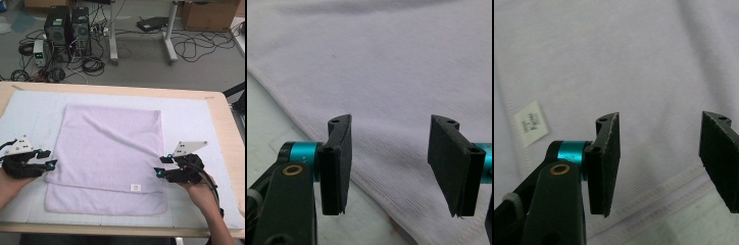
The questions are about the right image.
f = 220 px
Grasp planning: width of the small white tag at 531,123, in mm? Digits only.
17

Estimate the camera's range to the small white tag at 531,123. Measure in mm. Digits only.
156

